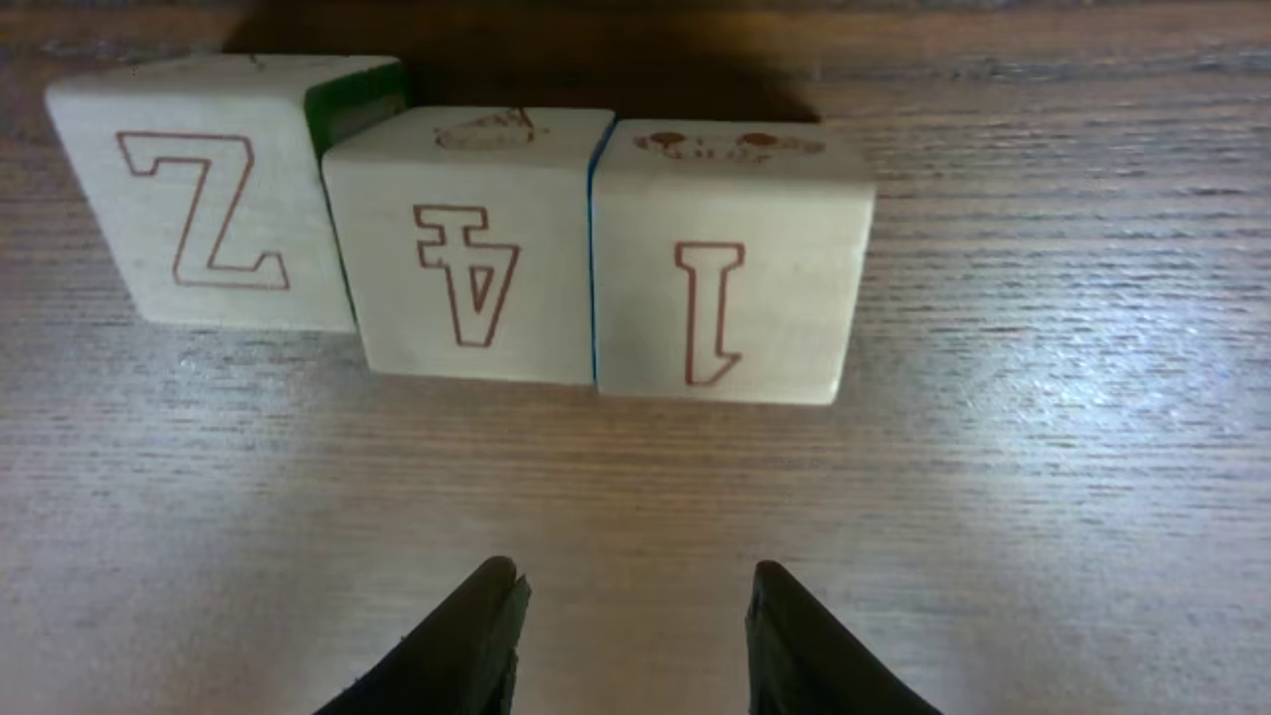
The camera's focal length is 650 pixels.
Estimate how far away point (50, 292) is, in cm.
12.3
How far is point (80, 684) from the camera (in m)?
0.195
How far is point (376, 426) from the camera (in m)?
0.132
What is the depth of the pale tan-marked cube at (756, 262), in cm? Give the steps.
Real size ≈ 3.1 cm
Edge pixels: (595, 258), (863, 265)
Size in pixels = √((863 - 595)² + (265 - 258)²) = 268 px
Distance = focal length · real size / size in pixels = 650 · 3.1 / 268 = 7.5 cm
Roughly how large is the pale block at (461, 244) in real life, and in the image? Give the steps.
Real size ≈ 3.8 cm
Edge pixels: (454, 376), (469, 109)
Size in pixels = √((469 - 454)² + (376 - 109)²) = 267 px
